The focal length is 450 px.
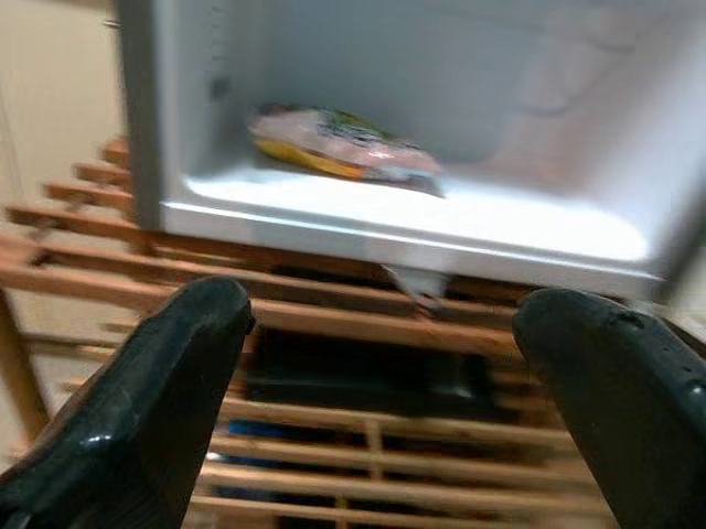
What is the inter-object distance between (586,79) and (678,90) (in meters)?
0.12

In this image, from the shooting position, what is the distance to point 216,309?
8.2 centimetres

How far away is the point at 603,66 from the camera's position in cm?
42.3

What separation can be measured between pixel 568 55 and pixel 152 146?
39.8 centimetres

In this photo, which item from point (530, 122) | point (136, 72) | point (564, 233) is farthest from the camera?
point (530, 122)

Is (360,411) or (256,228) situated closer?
(256,228)

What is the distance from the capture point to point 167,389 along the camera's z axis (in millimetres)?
62

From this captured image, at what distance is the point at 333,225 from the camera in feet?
1.06

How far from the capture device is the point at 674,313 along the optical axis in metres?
0.32

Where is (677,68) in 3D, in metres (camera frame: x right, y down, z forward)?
(0.247, -0.145, 0.339)

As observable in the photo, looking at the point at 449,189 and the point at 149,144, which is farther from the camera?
the point at 449,189

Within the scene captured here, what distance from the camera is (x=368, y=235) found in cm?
31.9

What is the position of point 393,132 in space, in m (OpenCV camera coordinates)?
(0.043, -0.137, 0.483)

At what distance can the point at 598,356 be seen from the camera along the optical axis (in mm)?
76

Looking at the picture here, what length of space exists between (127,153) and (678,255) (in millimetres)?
399

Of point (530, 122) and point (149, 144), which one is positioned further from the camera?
point (530, 122)

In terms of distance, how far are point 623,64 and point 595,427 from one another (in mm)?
431

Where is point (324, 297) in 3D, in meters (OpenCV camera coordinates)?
(-0.019, 0.025, 0.298)

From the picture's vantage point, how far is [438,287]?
333 mm

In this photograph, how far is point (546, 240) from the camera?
343 millimetres

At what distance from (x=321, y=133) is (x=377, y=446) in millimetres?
296

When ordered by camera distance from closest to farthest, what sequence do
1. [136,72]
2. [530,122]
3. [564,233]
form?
[136,72], [564,233], [530,122]

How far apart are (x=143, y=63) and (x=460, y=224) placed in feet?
0.79
